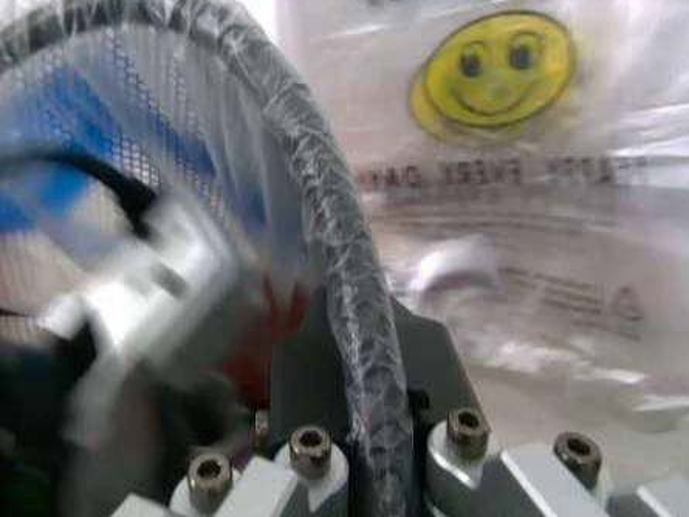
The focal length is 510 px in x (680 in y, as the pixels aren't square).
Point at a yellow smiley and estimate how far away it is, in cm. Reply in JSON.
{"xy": [505, 65], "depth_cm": 36.4}
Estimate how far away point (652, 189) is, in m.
0.298
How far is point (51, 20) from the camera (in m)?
0.150
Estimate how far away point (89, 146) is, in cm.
16.8
